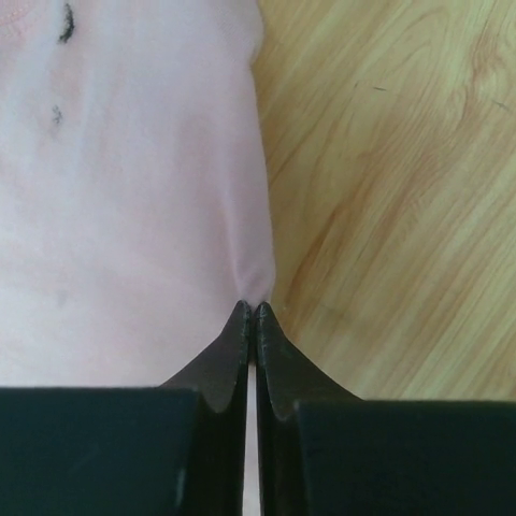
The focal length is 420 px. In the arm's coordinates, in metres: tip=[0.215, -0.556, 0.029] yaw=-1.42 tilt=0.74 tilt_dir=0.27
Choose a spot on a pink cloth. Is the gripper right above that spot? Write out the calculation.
Pink cloth: pixel (85, 172)
Going straight down, the gripper lands at: (257, 309)
Offset right in the picture: about -0.065 m
Offset up in the picture: about 0.052 m
Picture right, in the arm's axes = (cos(yaw), sin(yaw)) = (cos(-1.42), sin(-1.42)) = (0.150, -0.989)
Picture up, in the arm's axes = (-sin(yaw), cos(yaw)) = (0.989, 0.150)
Move = offset right * picture right + offset up * picture up = -0.065 * (0.150, -0.989) + 0.052 * (0.989, 0.150) = (0.042, 0.072) m
Goal = tip + move = (0.215, -0.556) + (0.042, 0.072) = (0.257, -0.484) m
Distance to move = sqrt(0.042^2 + 0.072^2) = 0.083 m
Lined up (within 0.02 m)? 0.083 >= 0.02, so no
